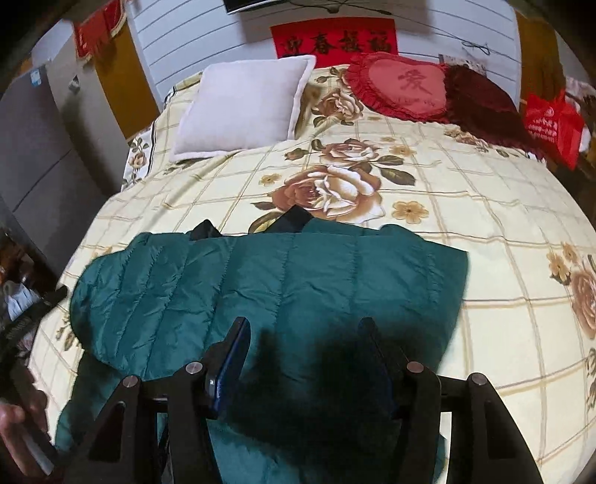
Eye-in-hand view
> what depth is the spot at pixel (111, 350) at
0.151 m
> When you look at this picture and think about how far things are from the camera, which would you say is nearer, the spot at pixel (168, 272) or the spot at pixel (459, 163)?
The spot at pixel (168, 272)
> What's the camera depth reading for the spot at pixel (173, 262)?
0.203 m
> Figure out whether the spot at pixel (491, 207) or the spot at pixel (237, 146) is nearer the camera.
The spot at pixel (491, 207)
> Taking depth into account, what's the distance between the spot at pixel (237, 146) and the spot at pixel (459, 163)?
0.555 m
> From this vantage point, how far off is the spot at pixel (295, 376)?
0.131 m
